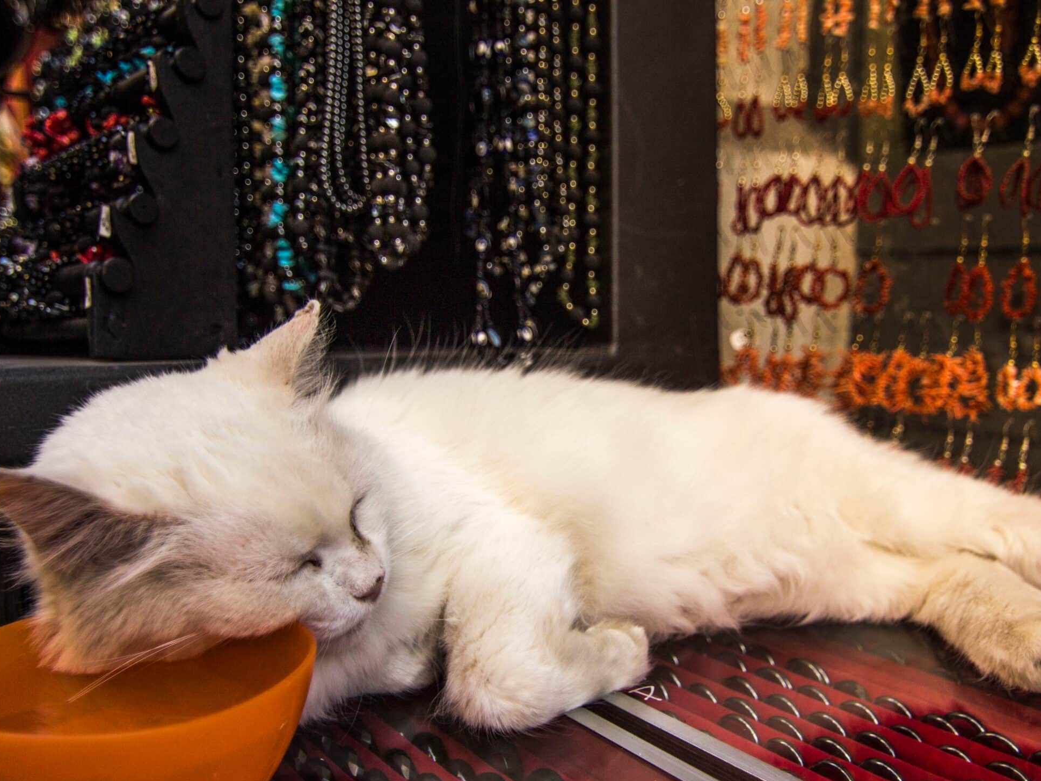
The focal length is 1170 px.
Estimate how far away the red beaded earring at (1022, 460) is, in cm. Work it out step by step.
Edges: (1033, 420), (1016, 491)
True span ≈ 4.9 cm
Span in pixels = sqrt((1033 - 1016)^2 + (491 - 420)^2) = 73 px
Distance = focal length * true span / span in pixels = 1170 * 4.9 / 73 = 78.5 cm
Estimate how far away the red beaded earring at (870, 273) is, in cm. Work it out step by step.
Edges: (881, 233), (860, 314)
True span ≈ 5.9 cm
Span in pixels = sqrt((881 - 860)^2 + (314 - 233)^2) = 84 px
Distance = focal length * true span / span in pixels = 1170 * 5.9 / 84 = 82.2 cm
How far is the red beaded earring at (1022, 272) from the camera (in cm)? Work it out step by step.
Edges: (1023, 216), (1023, 318)
True span ≈ 6.7 cm
Span in pixels = 318 - 216 = 102 px
Distance = focal length * true span / span in pixels = 1170 * 6.7 / 102 = 76.9 cm
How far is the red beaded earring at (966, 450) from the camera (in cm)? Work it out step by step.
Edges: (969, 420), (968, 474)
True span ≈ 3.8 cm
Span in pixels = sqrt((969 - 968)^2 + (474 - 420)^2) = 54 px
Distance = focal length * true span / span in pixels = 1170 * 3.8 / 54 = 82.3 cm
